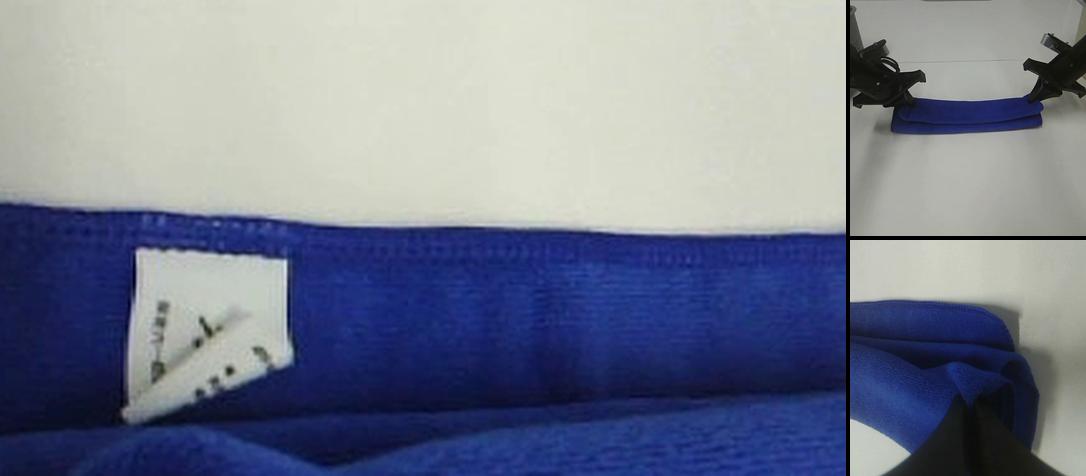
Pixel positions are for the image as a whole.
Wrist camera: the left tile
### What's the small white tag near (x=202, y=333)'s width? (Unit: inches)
1.0

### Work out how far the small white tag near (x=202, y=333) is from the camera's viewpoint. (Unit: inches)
7.4

